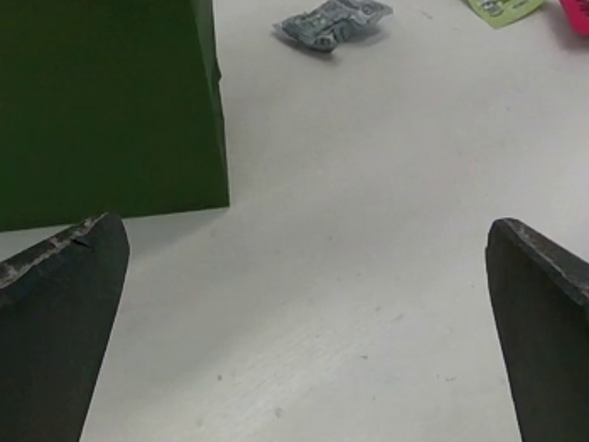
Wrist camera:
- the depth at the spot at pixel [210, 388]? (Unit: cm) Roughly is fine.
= 43
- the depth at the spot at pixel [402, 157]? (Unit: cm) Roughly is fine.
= 55
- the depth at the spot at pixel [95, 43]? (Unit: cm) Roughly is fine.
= 38
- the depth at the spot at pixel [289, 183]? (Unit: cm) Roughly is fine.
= 54
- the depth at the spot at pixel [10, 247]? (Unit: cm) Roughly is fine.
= 51
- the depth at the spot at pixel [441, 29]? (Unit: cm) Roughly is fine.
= 67
